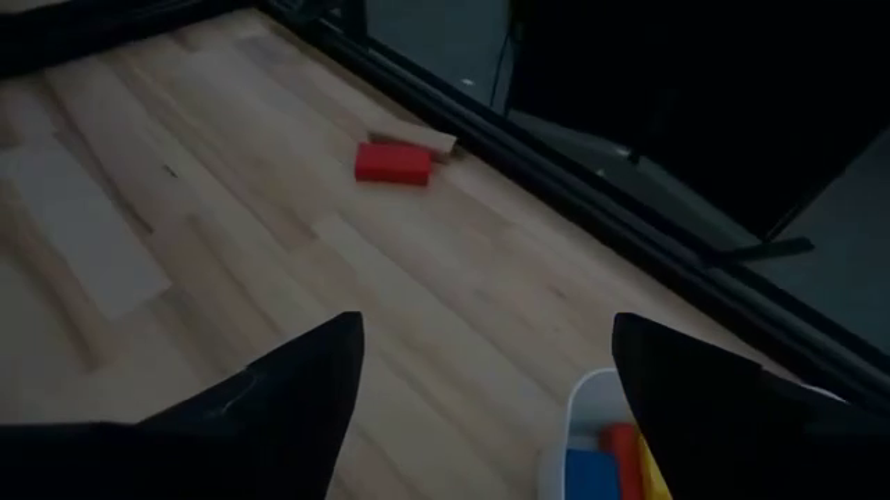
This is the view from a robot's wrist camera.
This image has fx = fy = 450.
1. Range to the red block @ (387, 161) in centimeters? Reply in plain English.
37.2 cm from the camera.
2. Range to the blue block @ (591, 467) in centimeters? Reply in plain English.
22.6 cm from the camera.
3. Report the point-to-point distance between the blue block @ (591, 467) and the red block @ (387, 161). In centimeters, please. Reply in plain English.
Somewhere around 26.4 cm.
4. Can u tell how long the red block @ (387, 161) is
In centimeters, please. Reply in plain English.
6.0 cm, roughly.
